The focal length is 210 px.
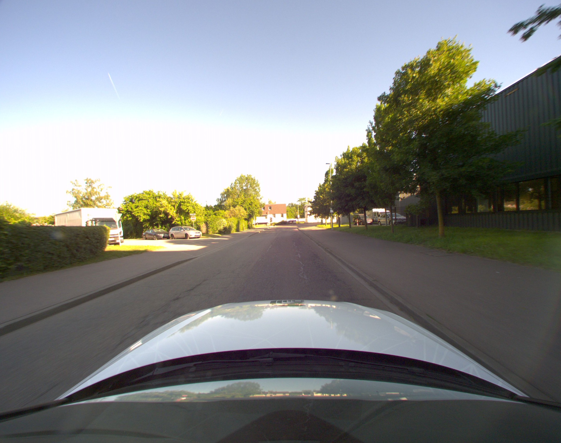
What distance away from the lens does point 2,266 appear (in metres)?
6.33

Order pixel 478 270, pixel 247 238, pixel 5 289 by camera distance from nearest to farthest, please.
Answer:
pixel 478 270
pixel 5 289
pixel 247 238

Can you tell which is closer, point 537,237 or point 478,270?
point 478,270

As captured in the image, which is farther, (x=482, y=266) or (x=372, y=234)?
(x=372, y=234)

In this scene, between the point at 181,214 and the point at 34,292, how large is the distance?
25.5 m

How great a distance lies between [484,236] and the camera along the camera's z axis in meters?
8.99

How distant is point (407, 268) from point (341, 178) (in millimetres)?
13442

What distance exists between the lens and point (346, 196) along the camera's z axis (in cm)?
1800

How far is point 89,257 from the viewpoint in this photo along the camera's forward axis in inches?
411

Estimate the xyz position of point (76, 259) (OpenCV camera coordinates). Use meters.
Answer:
(-9.39, 1.73, 9.47)

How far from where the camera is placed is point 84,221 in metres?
18.6

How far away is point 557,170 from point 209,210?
58.2 meters

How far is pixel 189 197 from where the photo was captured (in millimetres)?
29005

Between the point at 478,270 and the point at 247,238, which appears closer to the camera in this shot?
the point at 478,270

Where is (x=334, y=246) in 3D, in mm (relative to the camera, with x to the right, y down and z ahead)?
(2756, 1412, 11660)

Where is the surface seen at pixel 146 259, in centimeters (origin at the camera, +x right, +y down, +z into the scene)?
(-659, 187, 1002)

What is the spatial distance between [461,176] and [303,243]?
922 centimetres

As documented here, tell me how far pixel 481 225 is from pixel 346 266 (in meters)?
12.6

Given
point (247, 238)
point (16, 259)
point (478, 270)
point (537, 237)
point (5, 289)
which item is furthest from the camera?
point (247, 238)

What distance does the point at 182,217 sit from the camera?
93.1ft

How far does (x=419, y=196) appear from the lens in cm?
1123

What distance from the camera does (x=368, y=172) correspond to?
598 inches

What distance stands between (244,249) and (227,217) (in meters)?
21.1
